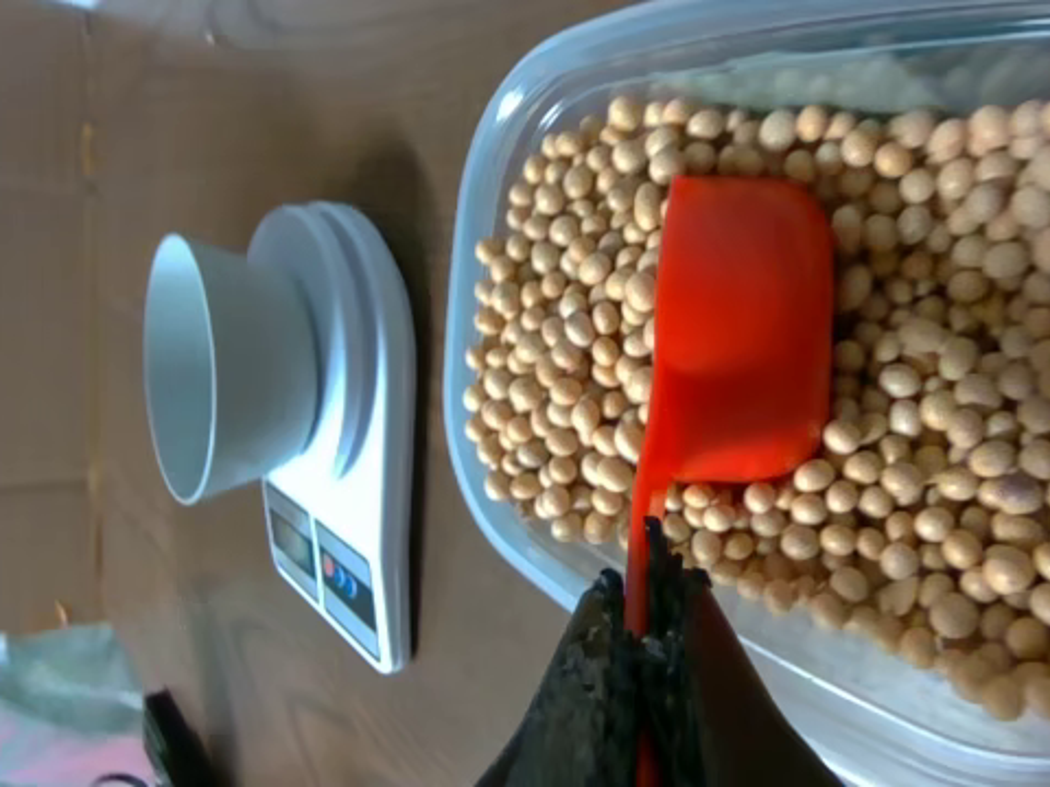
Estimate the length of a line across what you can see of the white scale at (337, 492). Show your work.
Actual span ≈ 22.1 cm
Opposite edges: (325, 203), (353, 646)
Span in pixels = √((353 - 325)² + (646 - 203)²) = 444 px
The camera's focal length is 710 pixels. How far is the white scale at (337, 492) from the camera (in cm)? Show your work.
Depth = focal length · actual span / span in pixels = 710 · 22.1 / 444 = 35.3 cm
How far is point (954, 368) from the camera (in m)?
0.117
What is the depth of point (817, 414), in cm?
12.4
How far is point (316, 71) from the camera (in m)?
0.395
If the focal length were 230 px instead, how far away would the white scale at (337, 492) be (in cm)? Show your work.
Depth = focal length · actual span / span in pixels = 230 · 22.1 / 444 = 11.4 cm
